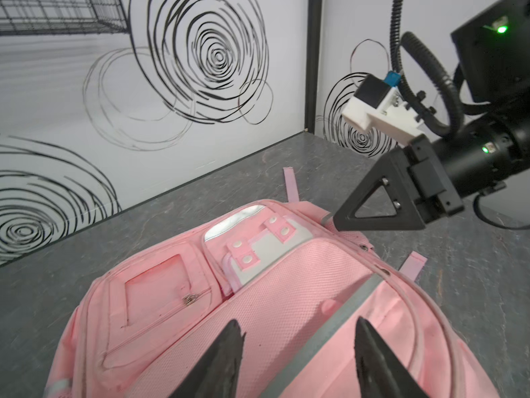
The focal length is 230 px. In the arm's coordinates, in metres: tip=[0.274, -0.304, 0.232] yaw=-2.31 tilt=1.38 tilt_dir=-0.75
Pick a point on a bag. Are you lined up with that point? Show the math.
Bag: at (134, 344)
Where the gripper would land if lowered vertically: (293, 389)
Gap right in the picture ≈ -0.151 m
Gap up in the picture ≈ 0.049 m
Picture right, in the arm's axes = (cos(yaw), sin(yaw)) = (cos(-2.31), sin(-2.31)) = (-0.674, -0.739)
Picture up, in the arm's axes = (-sin(yaw), cos(yaw)) = (0.739, -0.674)
Move = gap right × picture right + gap up × picture up = -0.151 × (-0.674, -0.739) + 0.049 × (0.739, -0.674) = (0.138, 0.079) m
Goal = tip + move = (0.274, -0.304) + (0.138, 0.079) = (0.412, -0.225) m
Distance to move = √(0.138² + 0.079²) = 0.159 m
Lined up (within 0.02 m)? 0.159 ≥ 0.02, so no
